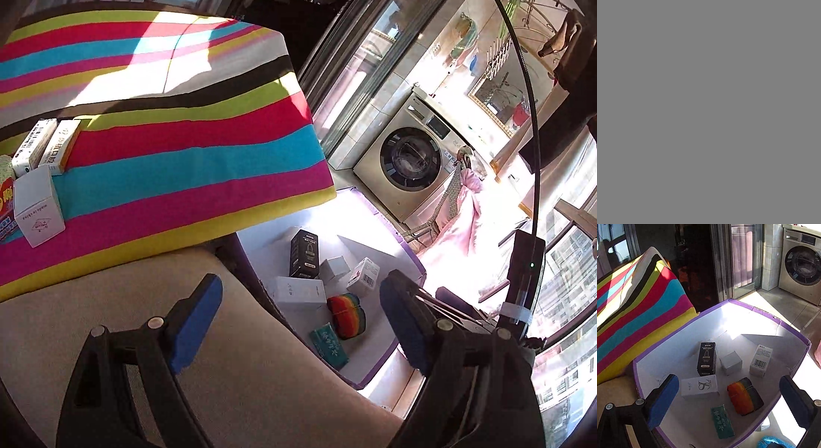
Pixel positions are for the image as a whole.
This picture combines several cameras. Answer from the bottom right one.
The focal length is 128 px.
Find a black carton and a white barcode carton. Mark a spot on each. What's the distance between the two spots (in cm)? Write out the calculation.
Black carton: pixel (707, 358), depth ≈ 30.2 cm
White barcode carton: pixel (761, 360), depth ≈ 28.7 cm
Gap in the image plane ≈ 12.7 cm
Depth gap = 30.2 - 28.7 = 1.5 cm
Total distance = sqrt(gap in the image plane^2 + depth gap^2) = sqrt(12.7^2 + 1.5^2) = 12.8 cm
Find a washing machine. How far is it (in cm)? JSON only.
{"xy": [802, 266], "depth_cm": 107.5}
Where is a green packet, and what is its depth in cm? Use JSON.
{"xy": [722, 422], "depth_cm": 21.1}
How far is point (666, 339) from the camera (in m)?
0.255
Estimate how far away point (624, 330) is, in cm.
23.3
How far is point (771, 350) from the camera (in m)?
0.302
